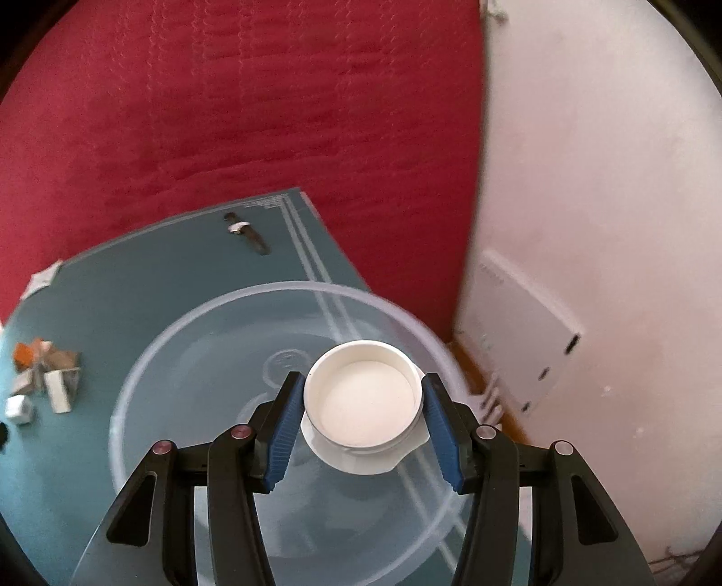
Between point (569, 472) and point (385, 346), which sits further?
point (385, 346)

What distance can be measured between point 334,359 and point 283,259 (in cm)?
23.7

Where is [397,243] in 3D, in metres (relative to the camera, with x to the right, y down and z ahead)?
(0.097, -0.172, 0.739)

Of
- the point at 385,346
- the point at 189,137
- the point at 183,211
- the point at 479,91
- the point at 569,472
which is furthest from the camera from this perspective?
the point at 479,91

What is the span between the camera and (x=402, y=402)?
11.6 centimetres

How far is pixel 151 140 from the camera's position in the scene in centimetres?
37.2

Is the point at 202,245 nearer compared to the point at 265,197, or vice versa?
the point at 202,245

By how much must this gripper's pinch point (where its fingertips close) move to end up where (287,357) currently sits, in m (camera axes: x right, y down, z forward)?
(-0.060, 0.004, 0.085)

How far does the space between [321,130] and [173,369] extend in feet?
1.753

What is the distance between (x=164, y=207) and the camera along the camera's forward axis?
46.7cm

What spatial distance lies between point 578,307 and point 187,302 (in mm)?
726

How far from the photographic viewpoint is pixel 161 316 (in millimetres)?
253

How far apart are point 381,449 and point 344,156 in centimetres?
59.8

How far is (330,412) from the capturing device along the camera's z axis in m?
0.116

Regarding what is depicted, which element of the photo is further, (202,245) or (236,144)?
(236,144)

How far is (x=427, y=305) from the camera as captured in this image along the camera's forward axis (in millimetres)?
934

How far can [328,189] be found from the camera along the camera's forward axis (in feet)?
1.930

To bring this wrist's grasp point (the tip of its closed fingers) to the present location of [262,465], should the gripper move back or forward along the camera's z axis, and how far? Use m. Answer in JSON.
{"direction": "back", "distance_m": 0.063}

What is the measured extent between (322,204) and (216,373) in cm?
49.9

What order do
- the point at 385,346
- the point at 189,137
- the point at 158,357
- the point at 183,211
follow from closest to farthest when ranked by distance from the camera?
the point at 385,346
the point at 158,357
the point at 189,137
the point at 183,211

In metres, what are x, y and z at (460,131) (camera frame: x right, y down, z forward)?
(0.259, -0.461, 0.595)

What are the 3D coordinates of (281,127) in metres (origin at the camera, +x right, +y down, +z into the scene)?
(-0.165, -0.367, 0.470)

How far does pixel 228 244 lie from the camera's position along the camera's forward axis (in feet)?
1.204

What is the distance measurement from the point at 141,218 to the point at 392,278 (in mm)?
686

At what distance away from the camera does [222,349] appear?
21.3 centimetres

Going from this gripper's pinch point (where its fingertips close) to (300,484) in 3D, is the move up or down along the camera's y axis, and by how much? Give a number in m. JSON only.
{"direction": "down", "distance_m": 0.070}

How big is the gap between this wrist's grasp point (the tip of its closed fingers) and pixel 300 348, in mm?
104
